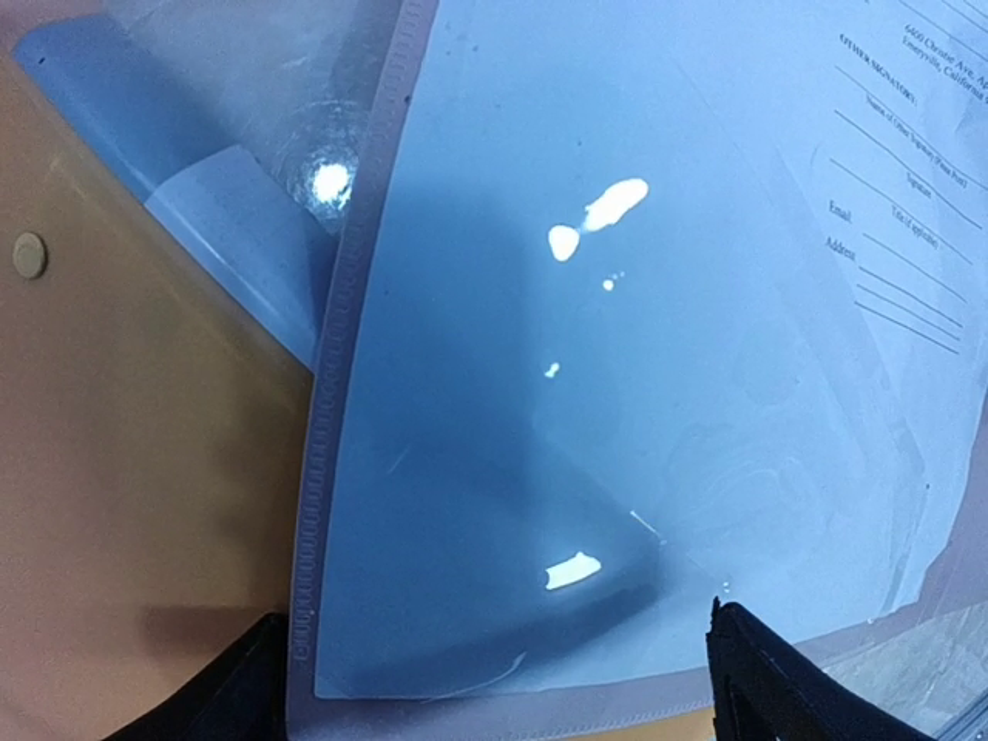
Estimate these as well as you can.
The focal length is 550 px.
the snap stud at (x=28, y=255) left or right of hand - left
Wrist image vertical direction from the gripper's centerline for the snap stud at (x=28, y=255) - up
